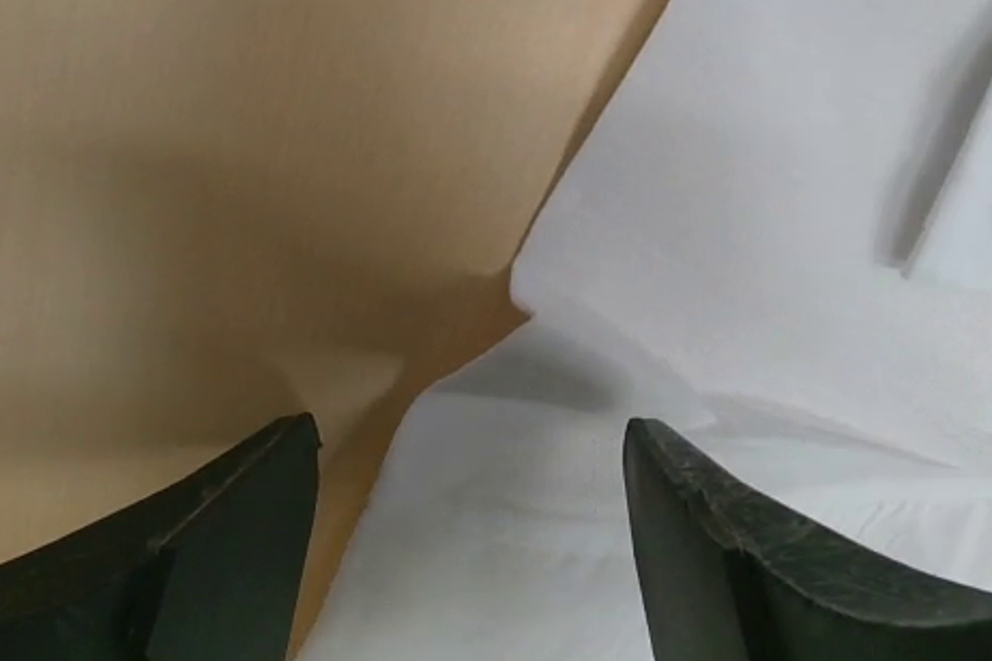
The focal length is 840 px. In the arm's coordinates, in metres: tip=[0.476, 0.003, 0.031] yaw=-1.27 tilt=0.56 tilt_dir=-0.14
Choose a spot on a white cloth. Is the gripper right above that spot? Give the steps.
White cloth: pixel (707, 284)
Going straight down, the gripper lands at: (458, 409)
Offset right in the picture: about 0.047 m
Offset up in the picture: about 0.022 m
Picture right, in the arm's axes = (cos(yaw), sin(yaw)) = (cos(-1.27), sin(-1.27)) = (0.296, -0.955)
Picture up, in the arm's axes = (-sin(yaw), cos(yaw)) = (0.955, 0.296)
Move = offset right * picture right + offset up * picture up = 0.047 * (0.296, -0.955) + 0.022 * (0.955, 0.296) = (0.035, -0.038) m
New position = tip + move = (0.476, 0.003) + (0.035, -0.038) = (0.511, -0.035) m
Distance to move = sqrt(0.035^2 + (-0.038)^2) = 0.052 m
Lined up (within 0.02 m)? 0.052 >= 0.02, so no
